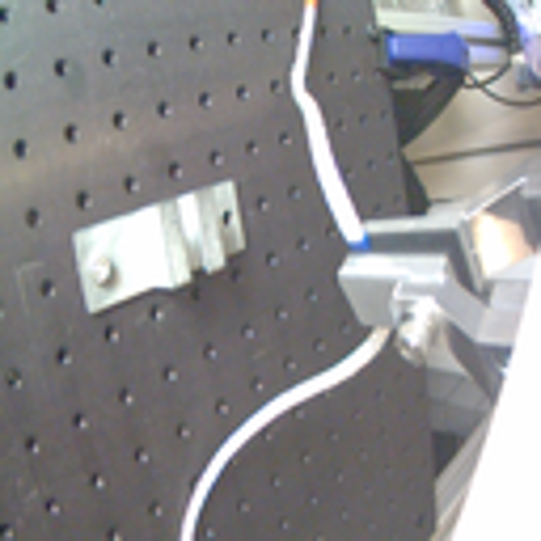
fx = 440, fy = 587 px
1. What's the distance from my viewpoint to the spot at (500, 57)? Tell me briefly.
Close to 46.0 cm.
2. Please report the distance between the lens and the spot at (467, 162). Tell me briefly.
Depth: 102.6 cm.
3. Taking 17 cm as the threshold, is the spot at (243, 192) beyond it from the camera? Write 1 for yes and 0 for no.
1
4. How distant is the spot at (467, 162) from the spot at (243, 192)? Tell me briefly.
94.9 cm or so.
5. Give me the depth of the spot at (310, 369). Tell me briefly.
27.7 cm.
6. Which of the spot at (90, 31) or the spot at (323, 336) is the shorter distance from the camera? Tell me briefly.
Should be the spot at (90, 31).
